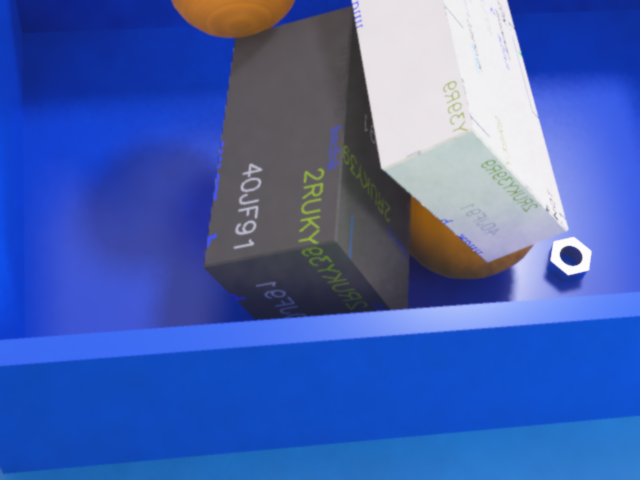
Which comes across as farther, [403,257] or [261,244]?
[403,257]

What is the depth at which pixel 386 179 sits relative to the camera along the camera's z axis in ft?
1.728

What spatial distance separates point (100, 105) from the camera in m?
0.632

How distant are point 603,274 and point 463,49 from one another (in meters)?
0.193

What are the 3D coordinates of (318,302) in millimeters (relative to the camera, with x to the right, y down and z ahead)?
(-1, 27, 501)

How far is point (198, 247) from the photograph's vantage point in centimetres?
59.5

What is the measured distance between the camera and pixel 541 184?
19.51 inches

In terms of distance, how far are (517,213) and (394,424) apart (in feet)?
0.390

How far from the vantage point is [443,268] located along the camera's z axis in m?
0.566

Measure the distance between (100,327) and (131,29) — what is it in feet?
0.601

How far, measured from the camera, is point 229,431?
20.54 inches

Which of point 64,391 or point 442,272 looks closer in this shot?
point 64,391

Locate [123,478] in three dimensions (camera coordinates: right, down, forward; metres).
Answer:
(-0.089, 0.108, 0.537)

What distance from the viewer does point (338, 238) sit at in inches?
18.19

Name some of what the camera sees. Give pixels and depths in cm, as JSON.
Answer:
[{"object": "nut", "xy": [572, 251], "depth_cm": 60.9}]

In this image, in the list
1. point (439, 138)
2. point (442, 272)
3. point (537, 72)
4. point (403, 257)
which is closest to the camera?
point (439, 138)

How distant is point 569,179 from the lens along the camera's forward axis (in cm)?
63.7

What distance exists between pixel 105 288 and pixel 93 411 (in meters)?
0.109
